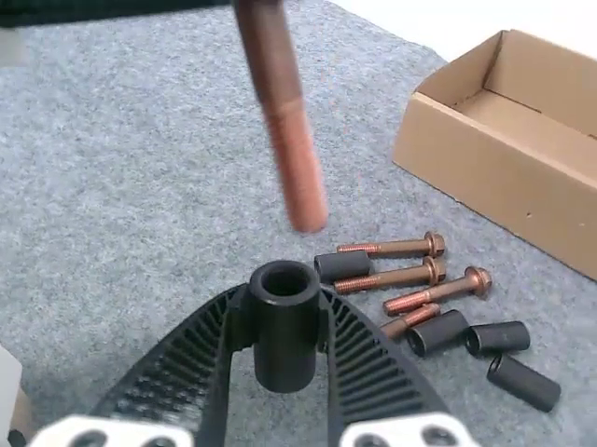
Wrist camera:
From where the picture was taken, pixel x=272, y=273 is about 12.5 centimetres away.
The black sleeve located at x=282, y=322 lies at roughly 11.5 centimetres from the camera.
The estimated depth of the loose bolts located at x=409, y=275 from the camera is 27.8 centimetres.
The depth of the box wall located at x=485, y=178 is 31.3 centimetres.
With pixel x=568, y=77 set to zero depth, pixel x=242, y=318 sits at -28.3 centimetres.
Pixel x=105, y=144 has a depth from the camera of 34.8 centimetres.
